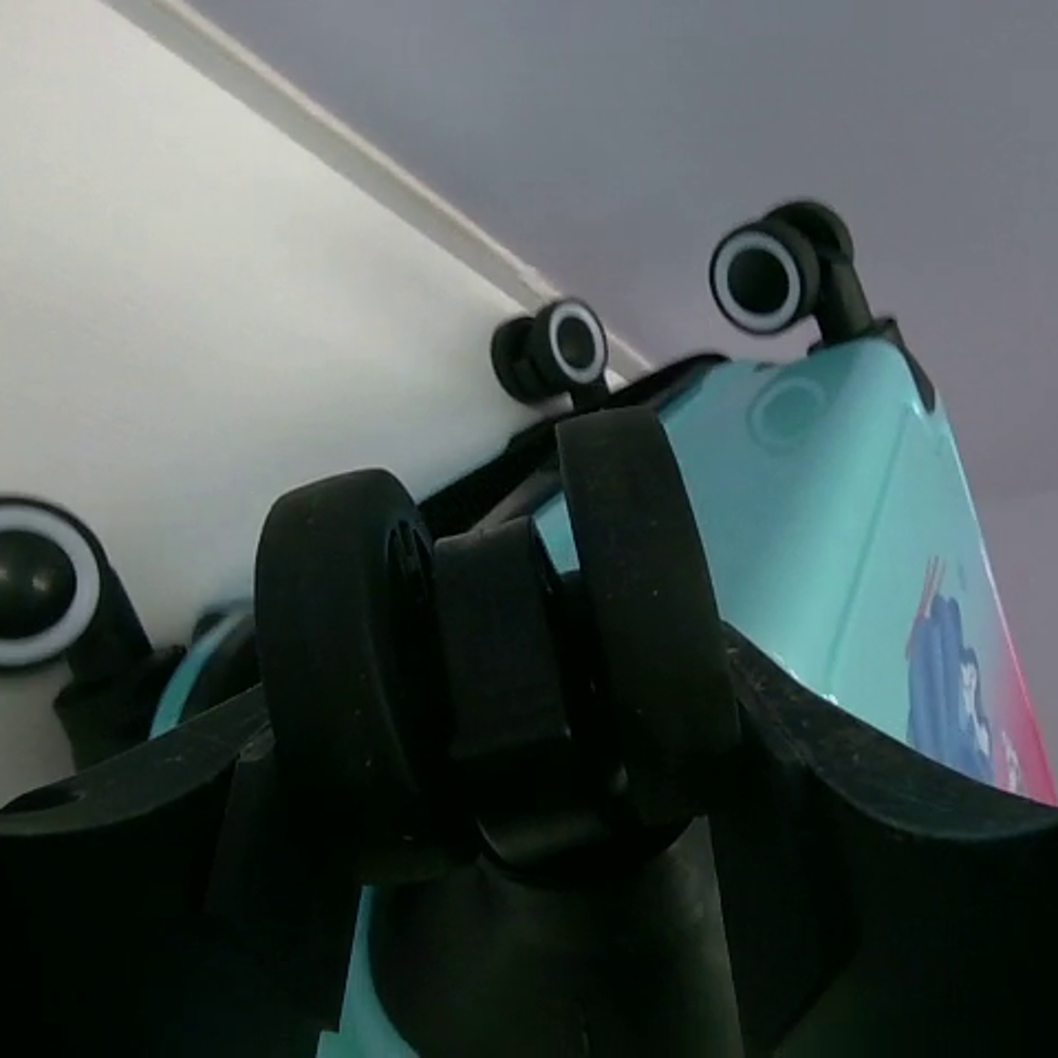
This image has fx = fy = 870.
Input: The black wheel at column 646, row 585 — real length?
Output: Approximately 5.2 centimeters.
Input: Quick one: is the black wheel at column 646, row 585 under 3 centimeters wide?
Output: Yes.
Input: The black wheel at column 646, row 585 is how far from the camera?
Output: Approximately 10.0 centimeters.
